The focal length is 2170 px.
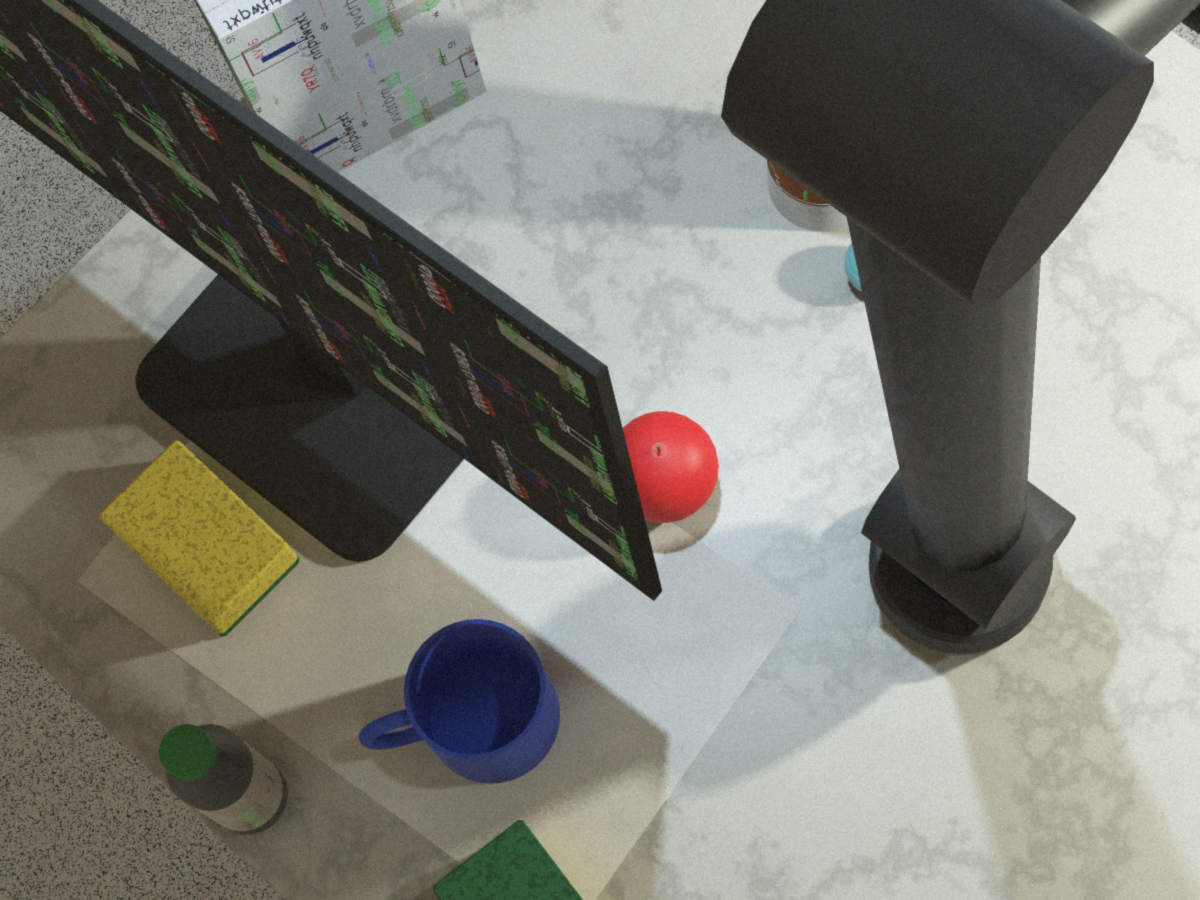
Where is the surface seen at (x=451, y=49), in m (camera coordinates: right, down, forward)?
(-0.099, -0.268, 1.453)

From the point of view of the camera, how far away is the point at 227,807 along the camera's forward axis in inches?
50.56

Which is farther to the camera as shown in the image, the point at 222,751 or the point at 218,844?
the point at 218,844

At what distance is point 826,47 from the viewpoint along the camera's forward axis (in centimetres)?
61.2

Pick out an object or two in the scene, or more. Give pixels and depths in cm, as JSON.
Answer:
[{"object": "monitor", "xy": [329, 297], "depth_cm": 116.7}, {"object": "sponge", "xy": [200, 538], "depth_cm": 139.8}]

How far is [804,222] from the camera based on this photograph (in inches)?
57.43

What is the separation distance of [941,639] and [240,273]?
481 mm

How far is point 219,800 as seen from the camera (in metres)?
1.27

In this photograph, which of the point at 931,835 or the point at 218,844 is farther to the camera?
the point at 218,844

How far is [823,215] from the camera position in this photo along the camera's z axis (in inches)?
56.77

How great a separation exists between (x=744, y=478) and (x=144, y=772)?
2.915 feet

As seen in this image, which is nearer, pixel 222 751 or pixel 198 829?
pixel 222 751

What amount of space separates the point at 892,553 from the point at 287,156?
49.0 centimetres

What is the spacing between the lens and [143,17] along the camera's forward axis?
2338 mm

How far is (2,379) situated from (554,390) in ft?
2.08

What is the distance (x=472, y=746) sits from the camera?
137.0 centimetres

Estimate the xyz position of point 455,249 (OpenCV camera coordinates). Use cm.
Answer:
(-9.9, -13.7, 148.7)

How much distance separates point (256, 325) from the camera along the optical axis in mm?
1471
